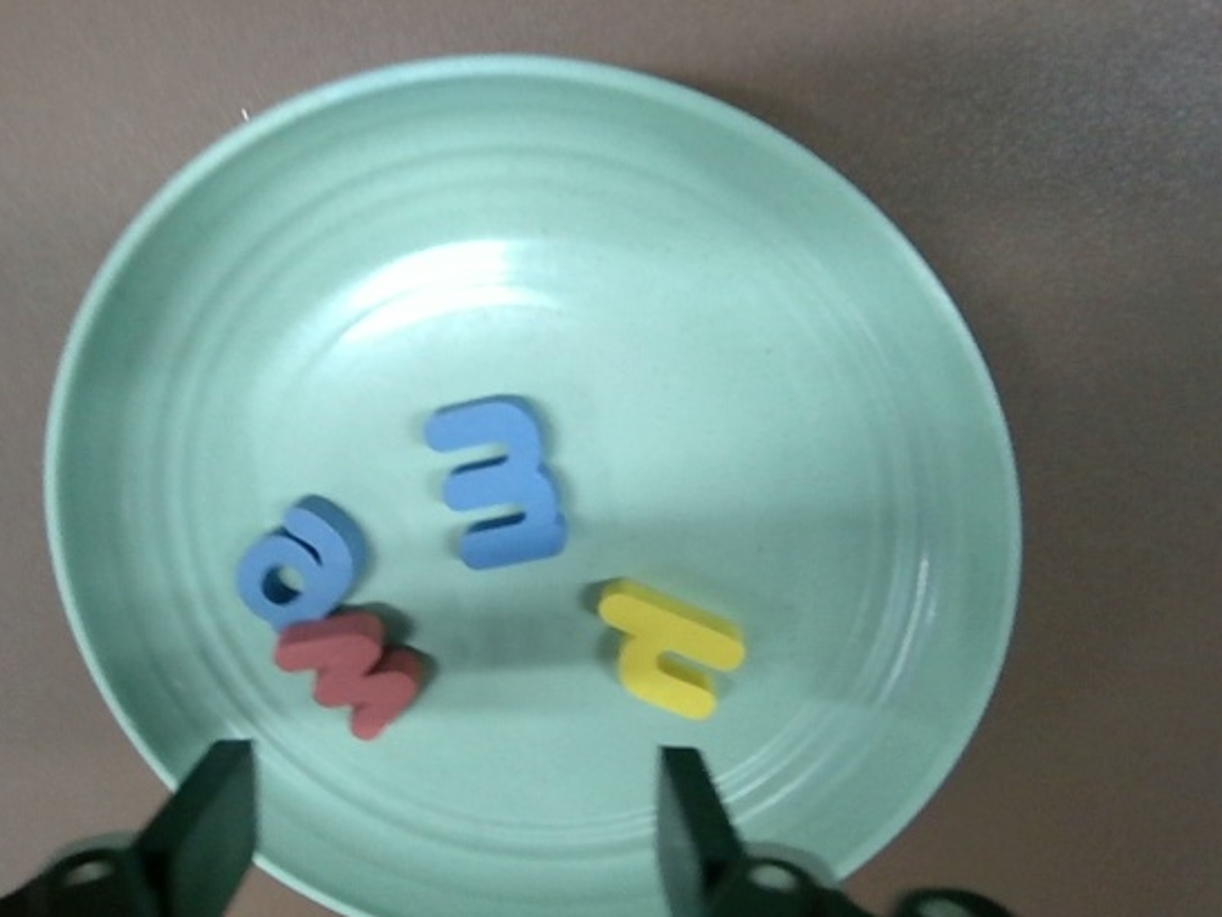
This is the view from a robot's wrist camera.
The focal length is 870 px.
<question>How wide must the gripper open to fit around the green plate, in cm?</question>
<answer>20</answer>
